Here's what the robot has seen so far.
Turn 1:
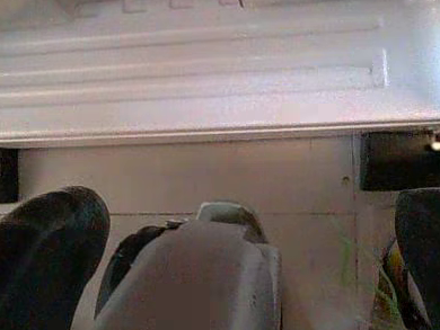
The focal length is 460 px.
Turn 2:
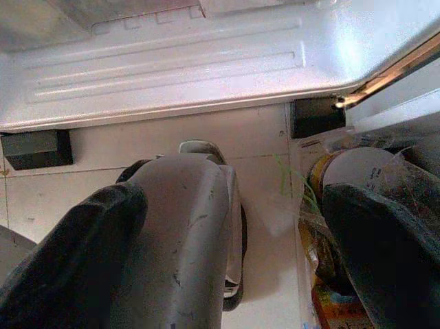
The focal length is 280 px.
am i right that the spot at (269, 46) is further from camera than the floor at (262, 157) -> No
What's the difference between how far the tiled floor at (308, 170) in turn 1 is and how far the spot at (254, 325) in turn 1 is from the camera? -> 38.0 centimetres
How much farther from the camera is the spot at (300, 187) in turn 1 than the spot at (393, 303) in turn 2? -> 43.7 centimetres
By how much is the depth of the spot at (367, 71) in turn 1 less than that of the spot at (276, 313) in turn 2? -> 9.2 centimetres
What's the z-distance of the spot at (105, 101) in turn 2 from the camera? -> 42.0 centimetres
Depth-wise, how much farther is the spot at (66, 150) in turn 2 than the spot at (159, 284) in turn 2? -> 43.9 centimetres
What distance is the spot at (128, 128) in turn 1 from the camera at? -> 45.5 centimetres
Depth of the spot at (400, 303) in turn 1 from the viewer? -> 47.5 centimetres
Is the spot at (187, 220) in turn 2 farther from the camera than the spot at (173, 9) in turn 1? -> No
